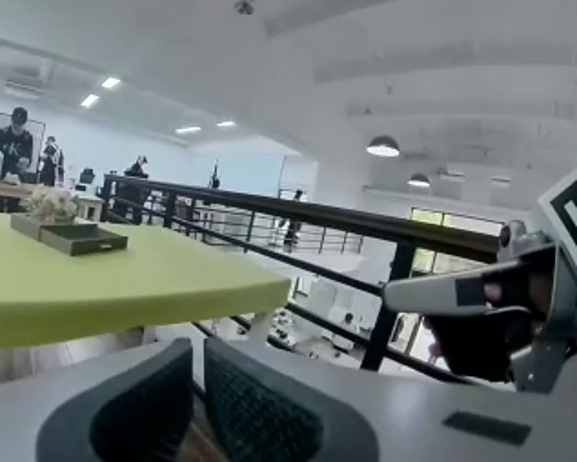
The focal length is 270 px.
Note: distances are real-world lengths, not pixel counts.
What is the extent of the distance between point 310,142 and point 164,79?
3.052 m

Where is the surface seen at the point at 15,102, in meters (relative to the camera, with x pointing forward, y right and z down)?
(3.367, -5.325, -2.650)

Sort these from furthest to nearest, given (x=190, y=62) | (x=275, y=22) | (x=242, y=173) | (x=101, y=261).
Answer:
1. (x=242, y=173)
2. (x=275, y=22)
3. (x=190, y=62)
4. (x=101, y=261)

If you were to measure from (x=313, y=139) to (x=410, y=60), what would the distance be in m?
2.144

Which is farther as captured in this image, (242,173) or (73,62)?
(242,173)

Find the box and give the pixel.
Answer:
(71, 233)

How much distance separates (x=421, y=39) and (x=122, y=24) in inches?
152.37

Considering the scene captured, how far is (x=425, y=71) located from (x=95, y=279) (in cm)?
500.7

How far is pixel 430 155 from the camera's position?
639.3 cm

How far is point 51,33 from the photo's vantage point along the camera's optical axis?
1.574 m

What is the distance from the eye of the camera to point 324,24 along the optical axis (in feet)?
10.993

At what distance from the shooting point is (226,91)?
3.450 metres

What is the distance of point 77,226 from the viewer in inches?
26.92

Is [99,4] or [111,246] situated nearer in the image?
[111,246]

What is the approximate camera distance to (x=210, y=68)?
10.305 ft

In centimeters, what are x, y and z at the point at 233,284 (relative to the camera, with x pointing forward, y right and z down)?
(72.4, -14.0, 14.5)

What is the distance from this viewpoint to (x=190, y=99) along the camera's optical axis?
3.035 m

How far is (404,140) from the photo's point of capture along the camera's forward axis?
6.039 m
